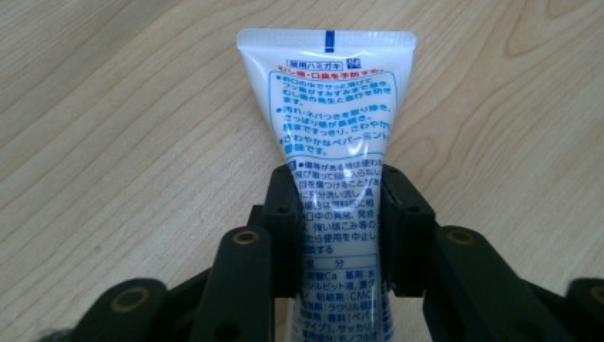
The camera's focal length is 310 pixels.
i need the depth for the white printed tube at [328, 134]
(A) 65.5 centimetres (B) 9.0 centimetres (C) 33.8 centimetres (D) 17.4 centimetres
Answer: (B) 9.0 centimetres
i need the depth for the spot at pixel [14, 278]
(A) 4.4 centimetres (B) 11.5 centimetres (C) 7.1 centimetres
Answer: (B) 11.5 centimetres
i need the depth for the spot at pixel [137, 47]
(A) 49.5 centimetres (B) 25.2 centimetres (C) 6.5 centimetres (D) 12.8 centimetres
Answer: (D) 12.8 centimetres
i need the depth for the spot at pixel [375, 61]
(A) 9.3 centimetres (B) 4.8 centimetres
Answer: (A) 9.3 centimetres
